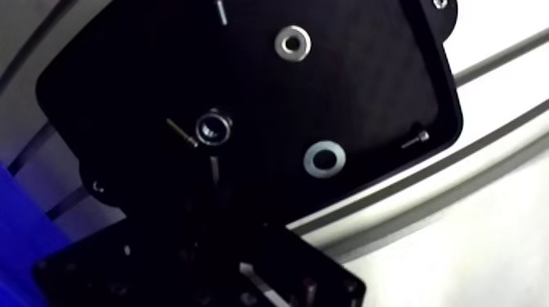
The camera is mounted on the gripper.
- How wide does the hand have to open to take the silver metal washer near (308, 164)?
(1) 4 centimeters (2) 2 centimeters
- (2) 2 centimeters
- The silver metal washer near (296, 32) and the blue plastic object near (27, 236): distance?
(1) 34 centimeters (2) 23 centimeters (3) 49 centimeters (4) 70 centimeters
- (2) 23 centimeters
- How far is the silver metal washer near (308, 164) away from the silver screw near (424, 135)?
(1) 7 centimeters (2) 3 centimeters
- (1) 7 centimeters
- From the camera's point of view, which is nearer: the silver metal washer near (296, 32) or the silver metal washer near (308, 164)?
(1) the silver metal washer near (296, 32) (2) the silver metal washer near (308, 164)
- (1) the silver metal washer near (296, 32)
